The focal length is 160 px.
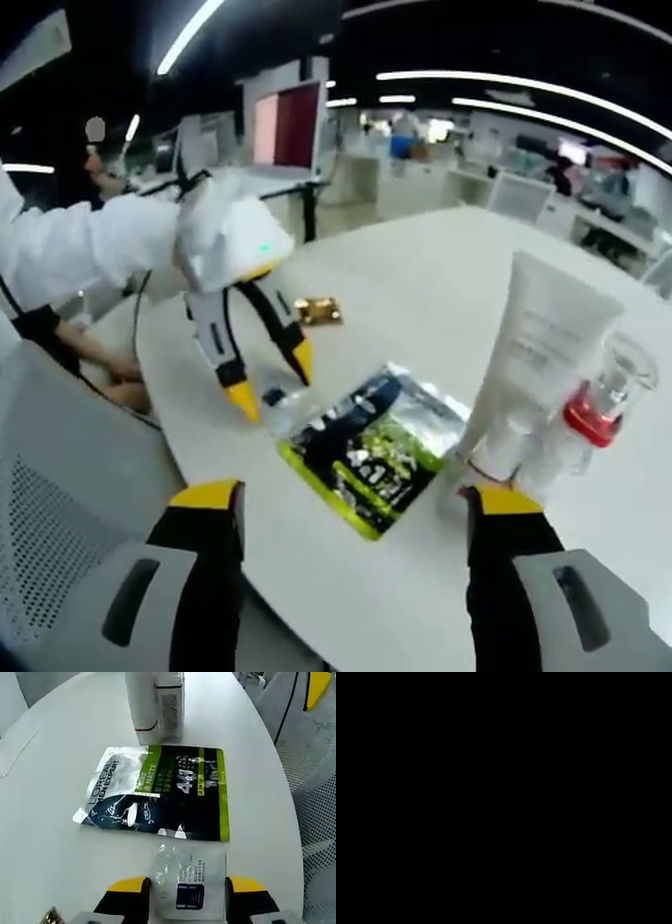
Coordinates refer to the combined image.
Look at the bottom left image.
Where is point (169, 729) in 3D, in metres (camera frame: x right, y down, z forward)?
(0.000, -0.087, 0.192)

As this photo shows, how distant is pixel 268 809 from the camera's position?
0.15 m

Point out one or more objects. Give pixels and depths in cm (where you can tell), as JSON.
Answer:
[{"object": "larger black-and-green pouch", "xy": [157, 792], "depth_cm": 16.6}, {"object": "small clear sachet", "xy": [188, 882]}, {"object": "white tube", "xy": [137, 677], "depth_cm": 12.3}, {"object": "small clear bottle", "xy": [169, 696]}]

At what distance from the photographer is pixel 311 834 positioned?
0.16m

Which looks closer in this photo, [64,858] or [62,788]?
[64,858]

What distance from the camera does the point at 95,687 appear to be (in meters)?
0.44

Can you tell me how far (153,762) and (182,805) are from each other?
0.07 m

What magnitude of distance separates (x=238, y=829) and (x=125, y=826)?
0.360 feet

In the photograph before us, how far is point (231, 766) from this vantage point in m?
0.18

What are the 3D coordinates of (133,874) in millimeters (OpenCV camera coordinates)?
(-32, 66, 128)

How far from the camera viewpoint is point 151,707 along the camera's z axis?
0.16 metres

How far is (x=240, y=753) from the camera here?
19.6 cm

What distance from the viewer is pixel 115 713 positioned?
28.1 cm

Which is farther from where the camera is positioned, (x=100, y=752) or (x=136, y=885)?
(x=100, y=752)

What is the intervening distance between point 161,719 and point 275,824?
0.581ft

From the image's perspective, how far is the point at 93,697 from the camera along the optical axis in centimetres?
37.2

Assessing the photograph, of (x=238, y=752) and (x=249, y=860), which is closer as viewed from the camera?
(x=249, y=860)

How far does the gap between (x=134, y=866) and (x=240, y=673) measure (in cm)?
249.9
